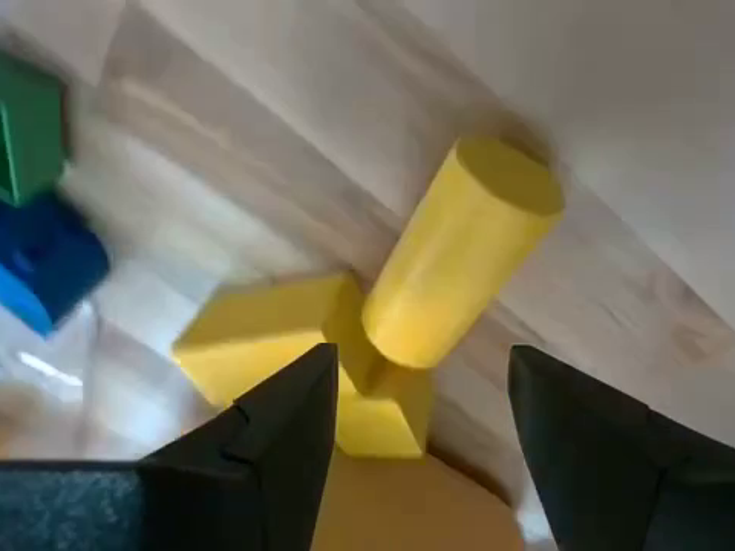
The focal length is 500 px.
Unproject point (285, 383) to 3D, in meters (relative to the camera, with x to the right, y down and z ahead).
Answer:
(-0.014, 0.018, 0.082)

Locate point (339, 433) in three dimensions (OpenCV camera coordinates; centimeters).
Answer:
(-1.0, 5.5, 17.1)

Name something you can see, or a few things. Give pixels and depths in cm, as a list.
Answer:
- yellow plastic cylinder block (461,251): 11.4 cm

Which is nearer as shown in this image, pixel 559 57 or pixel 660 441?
pixel 660 441

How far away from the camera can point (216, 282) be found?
179mm

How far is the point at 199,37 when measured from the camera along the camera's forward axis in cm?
12.6

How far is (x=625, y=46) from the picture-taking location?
0.345 feet

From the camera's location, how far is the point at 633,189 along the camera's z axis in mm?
124

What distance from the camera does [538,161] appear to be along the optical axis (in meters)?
0.12

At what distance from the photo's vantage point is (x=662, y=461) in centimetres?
5.7

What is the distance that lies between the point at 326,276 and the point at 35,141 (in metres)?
0.09

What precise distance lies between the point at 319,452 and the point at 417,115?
0.08m

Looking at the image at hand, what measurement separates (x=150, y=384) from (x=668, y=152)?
22.1cm

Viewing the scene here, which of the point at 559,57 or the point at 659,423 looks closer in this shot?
the point at 659,423

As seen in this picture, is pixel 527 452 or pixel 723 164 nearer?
pixel 527 452

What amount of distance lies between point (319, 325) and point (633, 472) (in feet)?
0.31

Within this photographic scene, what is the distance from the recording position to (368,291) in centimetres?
16.5

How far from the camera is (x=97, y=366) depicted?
23.1 centimetres
